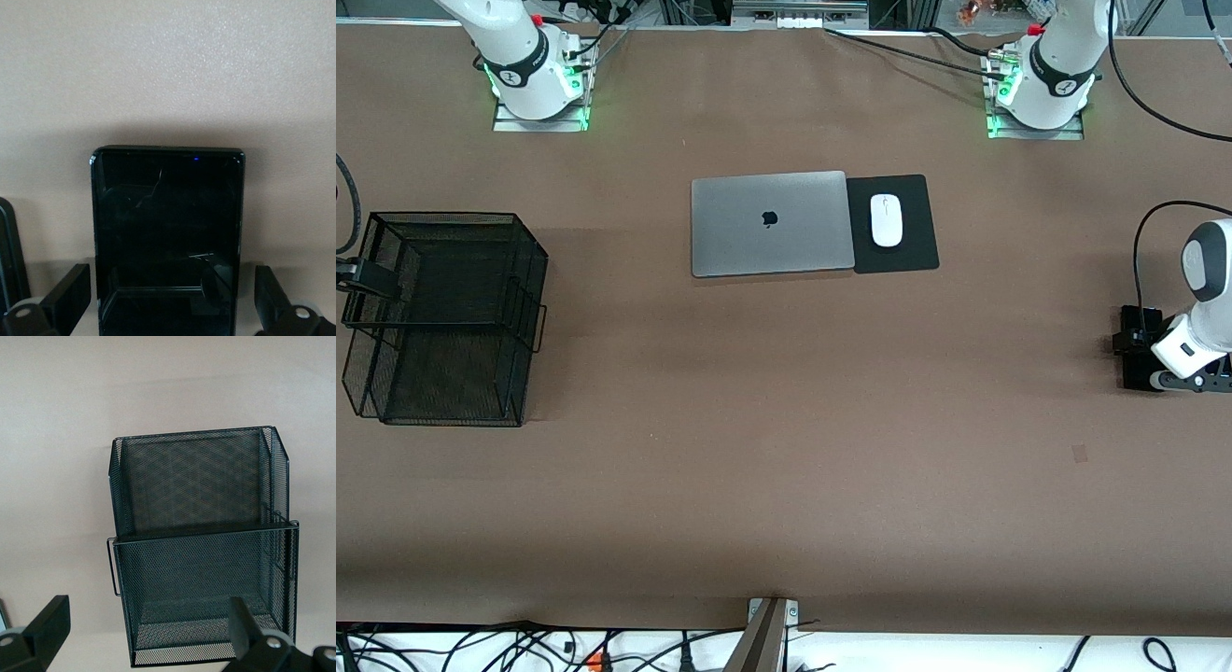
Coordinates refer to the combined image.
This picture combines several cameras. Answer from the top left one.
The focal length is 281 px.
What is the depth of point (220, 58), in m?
0.126
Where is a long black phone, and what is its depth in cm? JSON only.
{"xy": [168, 242], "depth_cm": 12.9}
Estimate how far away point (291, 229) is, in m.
0.143
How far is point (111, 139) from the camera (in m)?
0.135
